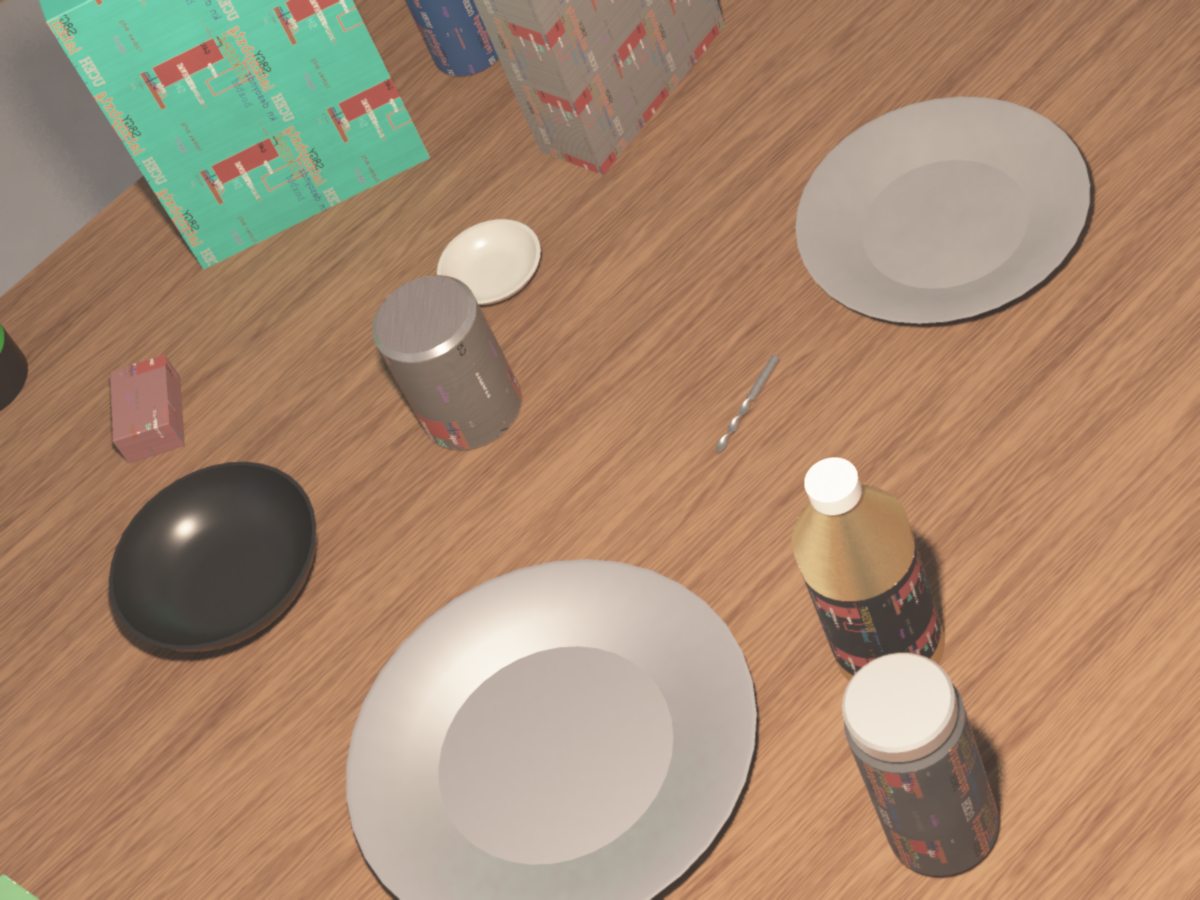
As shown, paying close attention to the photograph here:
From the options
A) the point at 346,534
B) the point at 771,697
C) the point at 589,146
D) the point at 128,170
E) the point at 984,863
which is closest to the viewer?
the point at 984,863

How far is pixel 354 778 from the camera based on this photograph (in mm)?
1522

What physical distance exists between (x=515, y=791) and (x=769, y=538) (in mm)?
234

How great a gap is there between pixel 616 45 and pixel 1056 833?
2.225ft

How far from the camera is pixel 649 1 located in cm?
176.3

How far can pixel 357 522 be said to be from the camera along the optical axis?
1668 mm

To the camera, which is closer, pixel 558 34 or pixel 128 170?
pixel 558 34

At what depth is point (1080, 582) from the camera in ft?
4.859

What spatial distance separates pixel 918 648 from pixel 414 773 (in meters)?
0.331

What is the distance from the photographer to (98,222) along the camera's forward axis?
6.304ft

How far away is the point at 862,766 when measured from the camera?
4.295ft

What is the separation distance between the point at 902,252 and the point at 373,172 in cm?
43.1

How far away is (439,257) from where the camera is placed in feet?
5.886

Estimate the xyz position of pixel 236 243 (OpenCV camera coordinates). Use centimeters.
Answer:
(-28.0, -15.9, 184.9)

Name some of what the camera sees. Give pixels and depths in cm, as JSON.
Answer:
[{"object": "can", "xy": [447, 361], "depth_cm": 160.0}, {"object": "plate", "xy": [552, 739], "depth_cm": 151.6}]

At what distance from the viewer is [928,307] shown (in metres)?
1.620

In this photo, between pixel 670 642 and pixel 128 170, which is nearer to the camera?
pixel 670 642

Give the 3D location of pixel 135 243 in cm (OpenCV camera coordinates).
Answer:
(-36.6, -16.3, 189.5)
